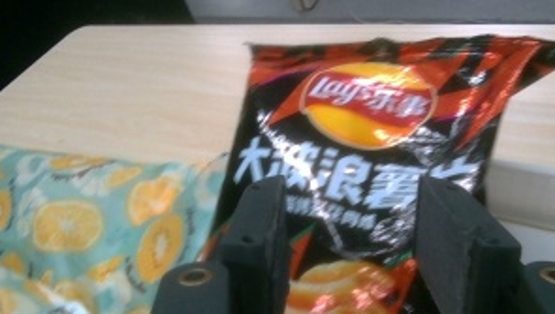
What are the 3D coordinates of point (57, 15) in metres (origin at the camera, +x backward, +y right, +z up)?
(-1.189, -0.595, 0.383)

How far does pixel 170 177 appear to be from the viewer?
33.2cm

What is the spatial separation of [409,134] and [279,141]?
0.059 m

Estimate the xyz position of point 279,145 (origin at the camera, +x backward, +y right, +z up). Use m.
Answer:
(-0.190, 0.001, 0.005)

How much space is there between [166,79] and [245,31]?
0.102 m

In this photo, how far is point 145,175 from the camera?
338 mm

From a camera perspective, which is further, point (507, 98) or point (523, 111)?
point (523, 111)

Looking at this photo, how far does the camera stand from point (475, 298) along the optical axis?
6.8cm

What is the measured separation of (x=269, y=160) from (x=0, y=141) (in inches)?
15.83

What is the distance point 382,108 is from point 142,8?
1.363 m

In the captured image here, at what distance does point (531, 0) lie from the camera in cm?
137.2

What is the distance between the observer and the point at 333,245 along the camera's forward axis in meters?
0.159

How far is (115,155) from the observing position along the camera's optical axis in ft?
1.270

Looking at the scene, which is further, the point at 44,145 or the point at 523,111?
the point at 44,145

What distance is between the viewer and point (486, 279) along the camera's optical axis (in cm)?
6.7

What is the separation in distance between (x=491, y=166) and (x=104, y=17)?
4.352 feet

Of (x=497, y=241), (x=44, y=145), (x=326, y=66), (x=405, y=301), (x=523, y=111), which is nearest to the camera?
(x=497, y=241)

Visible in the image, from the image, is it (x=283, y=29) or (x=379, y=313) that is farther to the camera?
(x=283, y=29)

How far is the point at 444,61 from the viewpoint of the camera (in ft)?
0.624

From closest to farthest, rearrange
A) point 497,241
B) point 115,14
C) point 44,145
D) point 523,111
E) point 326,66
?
point 497,241 → point 326,66 → point 523,111 → point 44,145 → point 115,14

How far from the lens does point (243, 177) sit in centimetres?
19.6

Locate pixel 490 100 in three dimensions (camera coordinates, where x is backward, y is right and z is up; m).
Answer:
(-0.165, 0.089, 0.024)
